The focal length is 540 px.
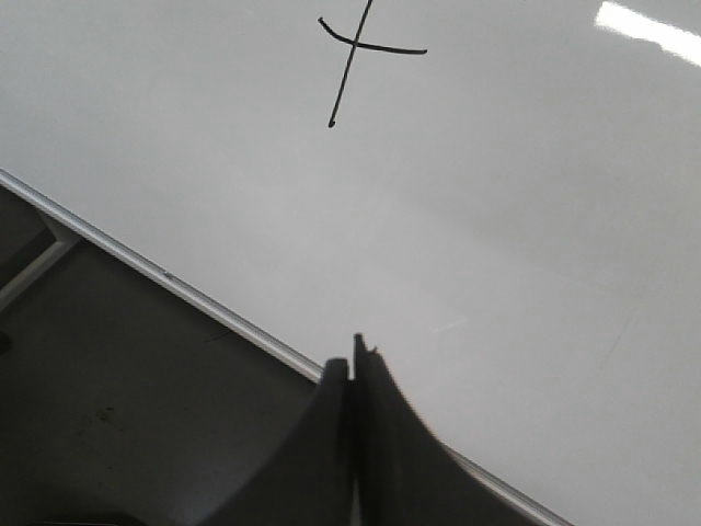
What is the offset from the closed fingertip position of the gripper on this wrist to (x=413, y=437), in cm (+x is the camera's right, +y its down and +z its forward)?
(0.7, -0.4, -3.6)

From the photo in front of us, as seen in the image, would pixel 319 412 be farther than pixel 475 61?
No

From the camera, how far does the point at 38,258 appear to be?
4.109 feet

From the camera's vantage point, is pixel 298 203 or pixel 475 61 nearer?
pixel 475 61

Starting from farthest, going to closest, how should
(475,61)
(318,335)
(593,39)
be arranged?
(318,335) > (475,61) > (593,39)

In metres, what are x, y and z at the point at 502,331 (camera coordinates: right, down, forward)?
(0.111, 0.058, 0.386)

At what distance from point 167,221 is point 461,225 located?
271mm

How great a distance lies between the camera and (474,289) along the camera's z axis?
385mm

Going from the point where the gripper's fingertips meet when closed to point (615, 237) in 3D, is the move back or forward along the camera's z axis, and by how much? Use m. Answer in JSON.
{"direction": "forward", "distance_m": 0.217}

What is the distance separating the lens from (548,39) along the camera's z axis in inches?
12.46

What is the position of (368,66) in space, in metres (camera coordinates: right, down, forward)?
(0.015, -0.125, 0.369)

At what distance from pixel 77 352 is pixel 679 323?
1.200 metres

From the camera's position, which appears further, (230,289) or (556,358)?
(230,289)

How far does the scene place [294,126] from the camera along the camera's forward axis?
1.337 ft

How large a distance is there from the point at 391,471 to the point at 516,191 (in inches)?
12.03

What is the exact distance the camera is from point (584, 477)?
0.391 metres

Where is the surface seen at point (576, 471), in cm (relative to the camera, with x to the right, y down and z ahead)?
(16.6, 16.0, 39.3)

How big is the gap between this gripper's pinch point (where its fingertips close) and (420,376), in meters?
0.323

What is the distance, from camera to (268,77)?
403 mm

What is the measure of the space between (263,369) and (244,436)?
14.4cm

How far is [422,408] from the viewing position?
0.437 metres

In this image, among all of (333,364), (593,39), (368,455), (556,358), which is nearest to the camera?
(368,455)

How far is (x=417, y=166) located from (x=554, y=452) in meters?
0.230

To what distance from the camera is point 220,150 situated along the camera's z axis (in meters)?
0.442

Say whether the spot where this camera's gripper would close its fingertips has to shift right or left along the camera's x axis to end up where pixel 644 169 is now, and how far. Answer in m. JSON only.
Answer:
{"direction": "right", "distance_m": 0.169}

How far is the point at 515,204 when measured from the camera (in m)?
0.354

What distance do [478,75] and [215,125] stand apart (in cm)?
21.3
